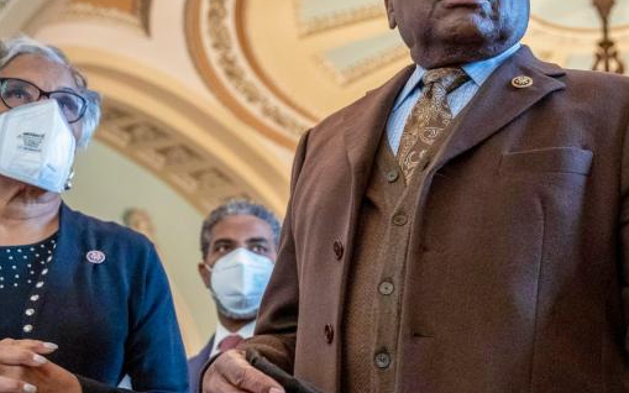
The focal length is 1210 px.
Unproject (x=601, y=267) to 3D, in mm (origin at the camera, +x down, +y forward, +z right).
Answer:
(103, 1728, 415)

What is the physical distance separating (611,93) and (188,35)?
27.4ft

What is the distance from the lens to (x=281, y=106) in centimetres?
1115

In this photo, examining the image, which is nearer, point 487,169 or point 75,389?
point 487,169

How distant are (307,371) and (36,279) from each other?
0.84 m

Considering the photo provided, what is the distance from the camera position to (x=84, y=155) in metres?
11.7

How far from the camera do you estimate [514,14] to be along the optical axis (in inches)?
81.5

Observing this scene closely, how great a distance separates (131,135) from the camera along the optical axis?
1102 cm

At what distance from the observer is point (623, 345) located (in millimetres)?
1709

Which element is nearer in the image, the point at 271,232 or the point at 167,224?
the point at 271,232

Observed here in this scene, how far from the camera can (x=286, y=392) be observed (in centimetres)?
174

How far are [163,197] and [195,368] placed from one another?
8452 mm

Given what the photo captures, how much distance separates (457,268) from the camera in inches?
68.0

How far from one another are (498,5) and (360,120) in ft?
1.00

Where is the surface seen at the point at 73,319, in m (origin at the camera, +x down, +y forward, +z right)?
(0.25, 2.45, -0.48)

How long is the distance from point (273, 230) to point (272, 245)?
0.25 ft

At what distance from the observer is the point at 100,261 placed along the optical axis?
256 cm

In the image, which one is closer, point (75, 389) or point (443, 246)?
point (443, 246)

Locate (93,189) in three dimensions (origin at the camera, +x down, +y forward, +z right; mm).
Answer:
(-61, 11705, -2090)

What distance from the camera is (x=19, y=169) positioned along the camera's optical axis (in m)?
2.58

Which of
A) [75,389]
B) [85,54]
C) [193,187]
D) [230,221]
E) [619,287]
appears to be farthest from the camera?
[193,187]

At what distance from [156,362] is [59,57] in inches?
30.0

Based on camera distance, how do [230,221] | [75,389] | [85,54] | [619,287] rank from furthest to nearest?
[85,54] → [230,221] → [75,389] → [619,287]
